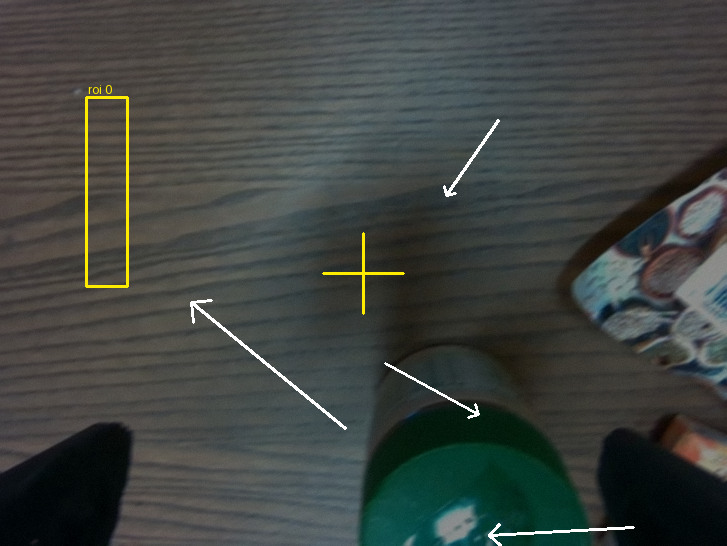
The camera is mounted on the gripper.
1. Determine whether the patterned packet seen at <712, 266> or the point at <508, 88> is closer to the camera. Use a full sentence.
For the patterned packet seen at <712, 266> versus the point at <508, 88>, closer to the camera is the patterned packet seen at <712, 266>.
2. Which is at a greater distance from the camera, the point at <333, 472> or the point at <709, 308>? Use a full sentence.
Of the point at <333, 472> and the point at <709, 308>, the more distant from the viewpoint is the point at <333, 472>.
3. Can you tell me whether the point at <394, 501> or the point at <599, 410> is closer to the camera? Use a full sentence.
Between the point at <599, 410> and the point at <394, 501>, the nearer to the camera turns out to be the point at <394, 501>.
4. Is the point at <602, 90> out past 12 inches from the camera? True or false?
False
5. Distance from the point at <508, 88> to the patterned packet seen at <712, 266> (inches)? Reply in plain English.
Straight-line distance, the patterned packet seen at <712, 266> to the point at <508, 88>: 3.9 inches.
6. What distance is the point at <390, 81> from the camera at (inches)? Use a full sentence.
The camera is separated from the point at <390, 81> by 7.8 inches.
